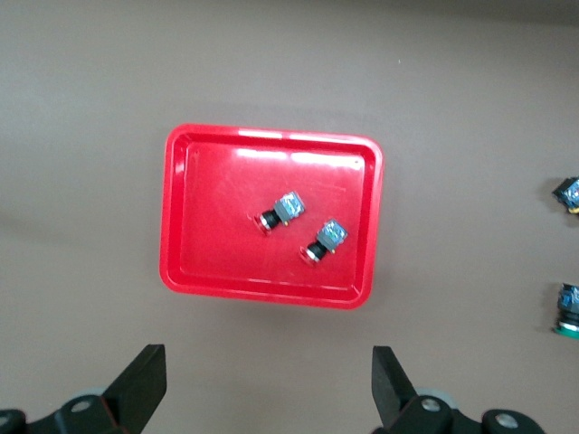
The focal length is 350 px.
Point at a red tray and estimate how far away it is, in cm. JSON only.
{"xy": [217, 226], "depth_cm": 56.7}
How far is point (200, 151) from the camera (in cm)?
55.8
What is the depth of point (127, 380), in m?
0.12
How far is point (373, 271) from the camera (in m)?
0.53
